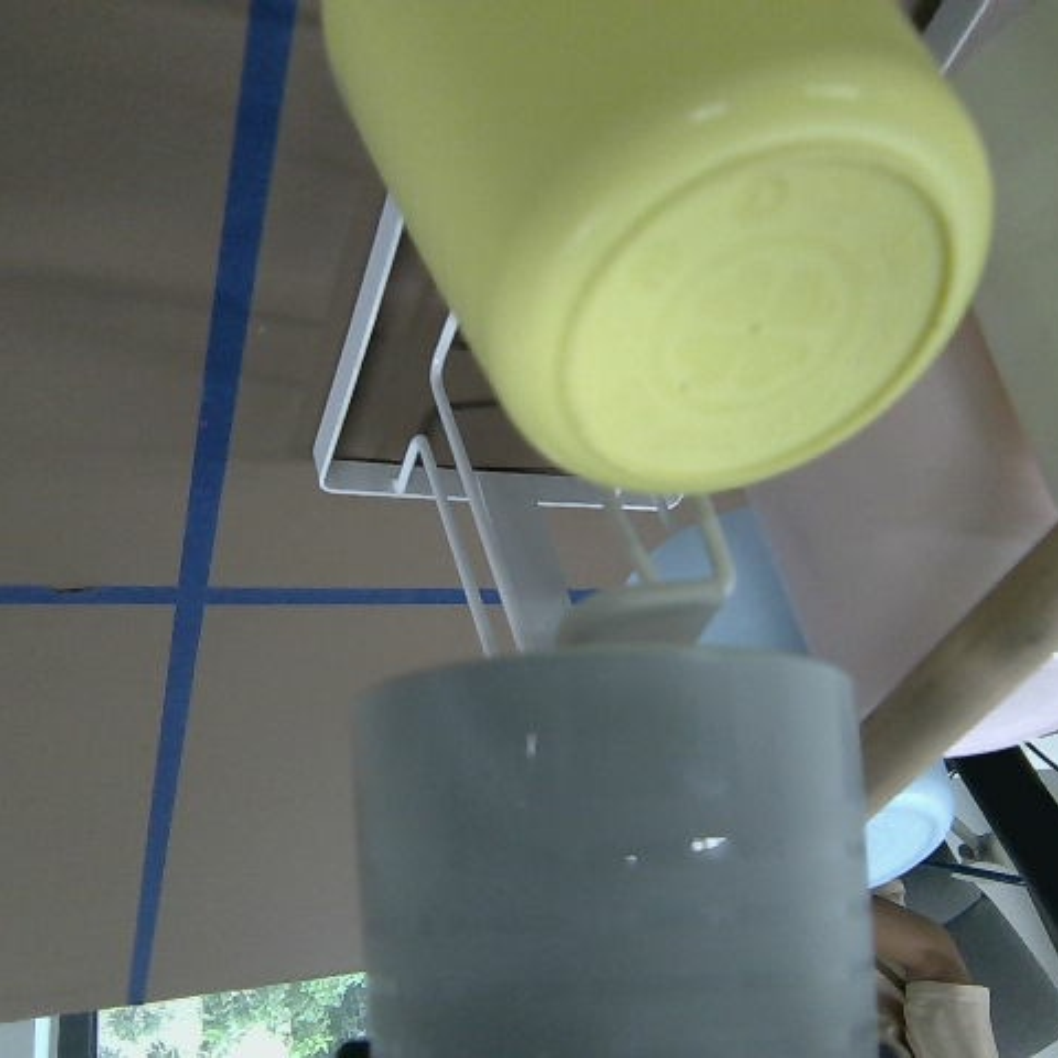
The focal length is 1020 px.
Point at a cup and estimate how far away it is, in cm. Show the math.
Position in the image: (609, 836)
Opposite edges: (362, 853), (860, 853)
Apparent span = 860 - 362 = 498 px
True span ≈ 7.0 cm
Depth = focal length * true span / apparent span = 1020 * 7.0 / 498 = 14.3 cm
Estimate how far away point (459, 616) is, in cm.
40.7
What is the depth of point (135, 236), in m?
0.254
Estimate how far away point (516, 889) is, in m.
0.136
